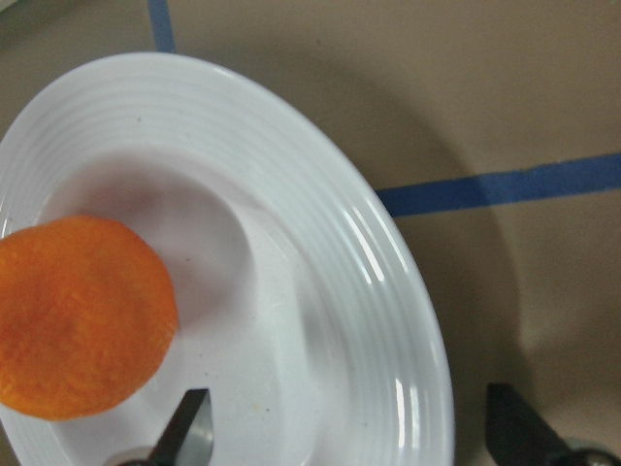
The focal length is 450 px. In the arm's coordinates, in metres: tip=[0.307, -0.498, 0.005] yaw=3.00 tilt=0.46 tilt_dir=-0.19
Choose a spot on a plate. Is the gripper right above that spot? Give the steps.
Plate: at (309, 334)
Going straight down, the gripper lands at: (345, 395)
Gap right in the picture: about -0.013 m
Gap up in the picture: about 0.020 m
Picture right, in the arm's axes = (cos(yaw), sin(yaw)) = (cos(3.00), sin(3.00)) = (-0.990, 0.141)
Picture up, in the arm's axes = (-sin(yaw), cos(yaw)) = (-0.141, -0.990)
Move = gap right * picture right + gap up * picture up = -0.013 * (-0.990, 0.141) + 0.020 * (-0.141, -0.990) = (0.010, -0.022) m
Goal = tip + move = (0.307, -0.498) + (0.010, -0.022) = (0.317, -0.520) m
Length of the move = sqrt(0.010^2 + (-0.022)^2) = 0.024 m
Lined up (within 0.02 m)? 0.024 >= 0.02, so no
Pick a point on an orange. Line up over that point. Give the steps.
Orange: at (89, 310)
Going straight down, the gripper lands at: (345, 395)
Gap right in the picture: about -0.066 m
Gap up in the picture: about 0.036 m
Picture right, in the arm's axes = (cos(yaw), sin(yaw)) = (cos(3.00), sin(3.00)) = (-0.990, 0.141)
Picture up, in the arm's axes = (-sin(yaw), cos(yaw)) = (-0.141, -0.990)
Move = gap right * picture right + gap up * picture up = -0.066 * (-0.990, 0.141) + 0.036 * (-0.141, -0.990) = (0.060, -0.045) m
Goal = tip + move = (0.307, -0.498) + (0.060, -0.045) = (0.367, -0.543) m
Length of the move = sqrt(0.060^2 + (-0.045)^2) = 0.075 m
Lined up before the move (within 0.02 m)? 0.075 >= 0.02, so no
